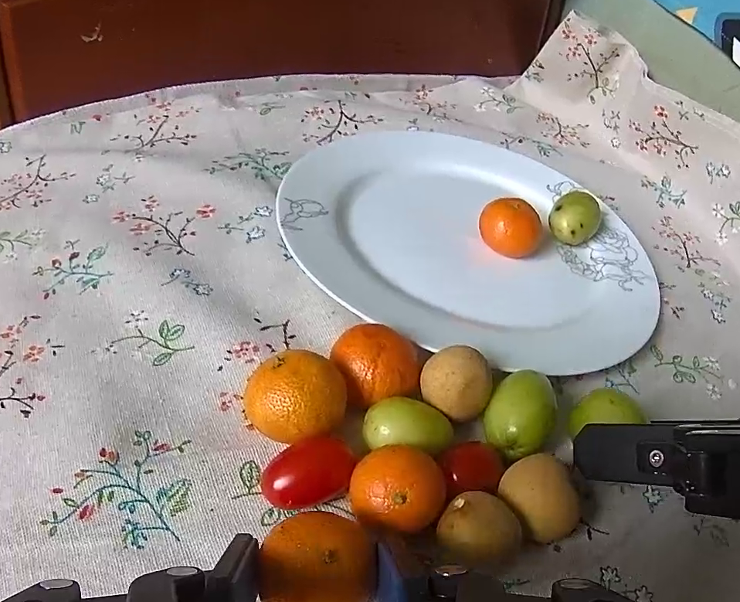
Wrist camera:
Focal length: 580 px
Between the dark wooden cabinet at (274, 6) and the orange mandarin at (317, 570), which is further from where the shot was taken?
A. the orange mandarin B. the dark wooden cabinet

B.

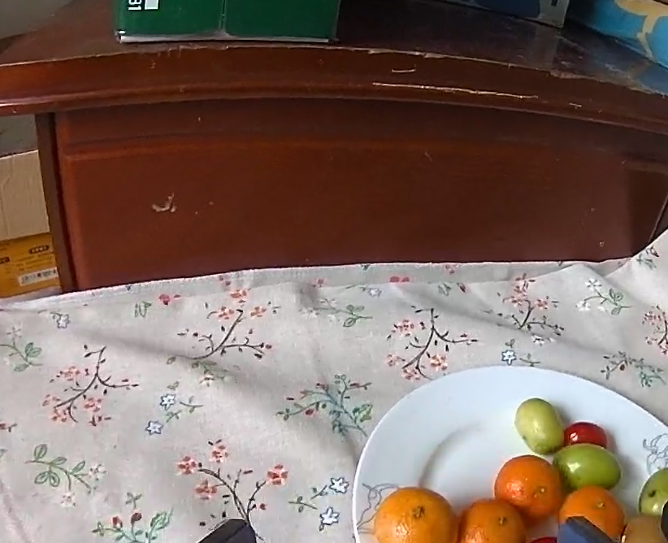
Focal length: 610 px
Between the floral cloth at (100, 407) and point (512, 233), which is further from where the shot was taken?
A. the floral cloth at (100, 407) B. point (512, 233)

B.

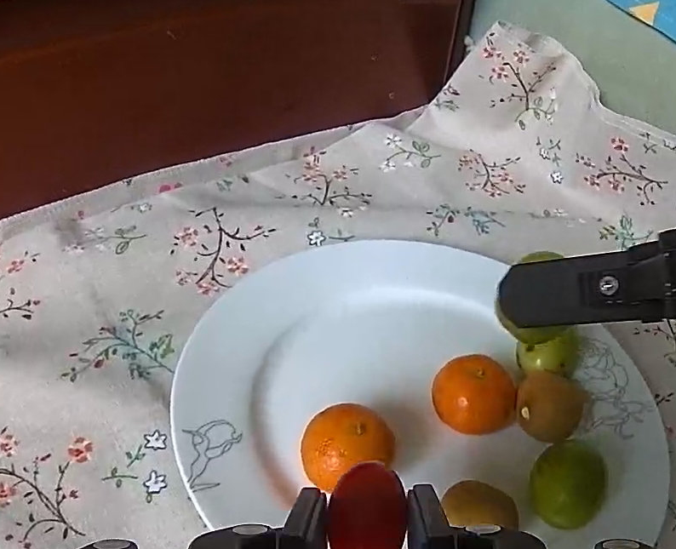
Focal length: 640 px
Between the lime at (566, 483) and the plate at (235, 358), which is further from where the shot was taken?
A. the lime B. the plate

B.

